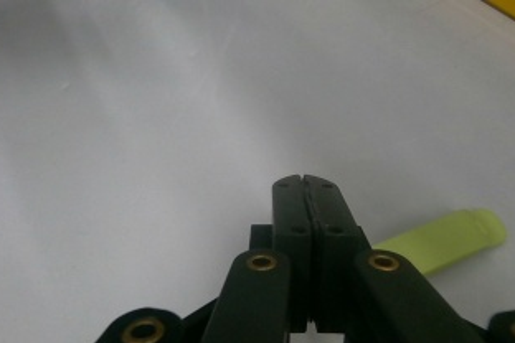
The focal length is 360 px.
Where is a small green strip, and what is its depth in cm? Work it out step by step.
Position in the image: (449, 239)
Endpoints: (432, 221), (450, 262)
Size in pixels = sqrt((450 - 432)**2 + (262 - 221)**2) = 45 px
Actual size ~ 1.3 cm
Depth = focal length * actual size / size in pixels = 360 * 1.3 / 45 = 10.4 cm
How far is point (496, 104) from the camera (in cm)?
14.9
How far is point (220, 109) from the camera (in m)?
0.145
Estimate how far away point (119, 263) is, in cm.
11.2
